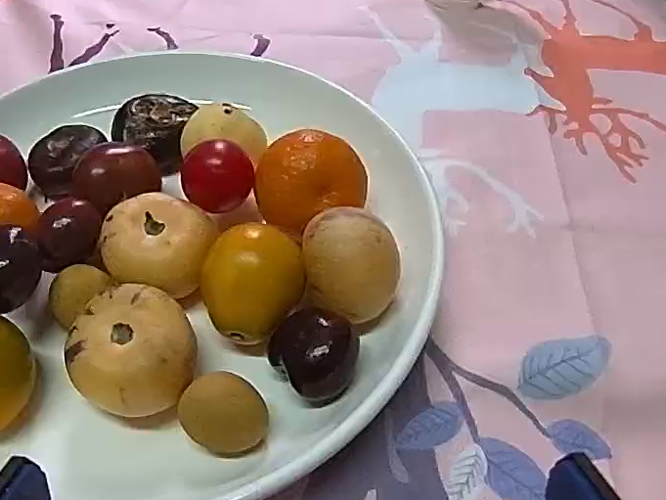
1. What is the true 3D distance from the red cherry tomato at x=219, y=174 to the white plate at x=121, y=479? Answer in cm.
Straight line: 12.0cm.
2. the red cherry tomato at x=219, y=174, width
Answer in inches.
That'd be about 1.2in.
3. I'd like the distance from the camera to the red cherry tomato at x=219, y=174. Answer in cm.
It's 23.1cm away.
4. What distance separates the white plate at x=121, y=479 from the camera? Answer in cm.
The depth is 18.8cm.
